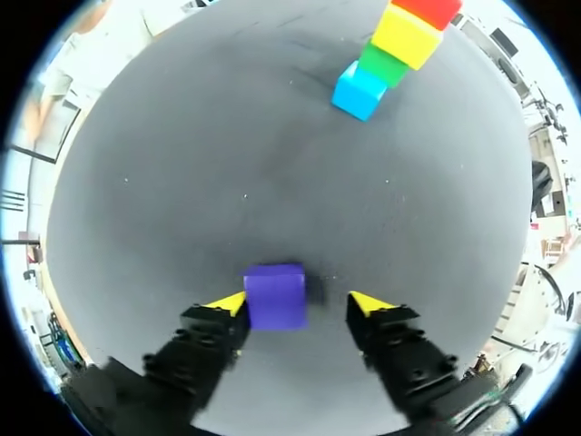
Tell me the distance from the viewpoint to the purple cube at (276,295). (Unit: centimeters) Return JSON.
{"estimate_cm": 9.0}
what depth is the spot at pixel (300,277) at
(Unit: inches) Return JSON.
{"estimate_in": 3.6}
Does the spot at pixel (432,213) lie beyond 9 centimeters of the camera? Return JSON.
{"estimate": true}
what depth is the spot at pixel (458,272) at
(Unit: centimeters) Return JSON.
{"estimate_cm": 12.4}
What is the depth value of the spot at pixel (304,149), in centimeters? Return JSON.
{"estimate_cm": 12.4}
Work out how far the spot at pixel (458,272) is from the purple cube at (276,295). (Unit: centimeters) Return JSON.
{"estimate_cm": 16.0}
